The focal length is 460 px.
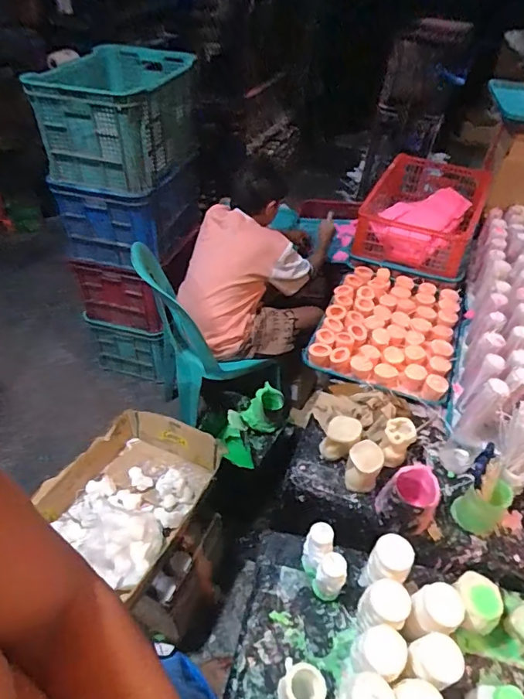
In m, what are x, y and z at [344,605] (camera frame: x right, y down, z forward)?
(0.132, 0.412, 0.742)

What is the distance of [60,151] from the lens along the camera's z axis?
1.305m

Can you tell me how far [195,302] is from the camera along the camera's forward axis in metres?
1.413

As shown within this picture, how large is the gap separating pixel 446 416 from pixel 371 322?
28.7 centimetres

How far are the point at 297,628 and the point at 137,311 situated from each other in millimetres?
1223

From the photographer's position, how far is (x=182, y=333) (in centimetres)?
142.5

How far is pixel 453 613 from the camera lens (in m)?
0.648

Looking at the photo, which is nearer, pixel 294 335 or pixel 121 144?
pixel 121 144

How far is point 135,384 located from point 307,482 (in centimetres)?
116.0

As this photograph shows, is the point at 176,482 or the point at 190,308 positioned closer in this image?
the point at 176,482

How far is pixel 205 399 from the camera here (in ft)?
5.109

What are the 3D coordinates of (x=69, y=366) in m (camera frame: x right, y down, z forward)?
(-0.803, 0.069, 1.922)

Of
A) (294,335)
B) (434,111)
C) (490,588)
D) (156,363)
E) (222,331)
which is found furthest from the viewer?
(434,111)

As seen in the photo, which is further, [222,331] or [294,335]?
[294,335]

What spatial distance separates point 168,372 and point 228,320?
51.2cm

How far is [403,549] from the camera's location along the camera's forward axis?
701 millimetres

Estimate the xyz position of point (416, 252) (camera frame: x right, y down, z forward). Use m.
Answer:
(0.442, -0.277, 1.317)

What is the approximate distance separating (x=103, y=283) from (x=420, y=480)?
4.119ft

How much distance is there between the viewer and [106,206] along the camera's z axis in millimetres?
1407

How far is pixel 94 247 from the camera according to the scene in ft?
4.947

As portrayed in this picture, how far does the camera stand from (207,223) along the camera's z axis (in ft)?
4.712

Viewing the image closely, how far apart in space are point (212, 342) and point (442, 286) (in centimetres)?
69.1

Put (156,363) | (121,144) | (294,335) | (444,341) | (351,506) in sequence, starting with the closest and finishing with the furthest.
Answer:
(351,506) → (444,341) → (121,144) → (294,335) → (156,363)
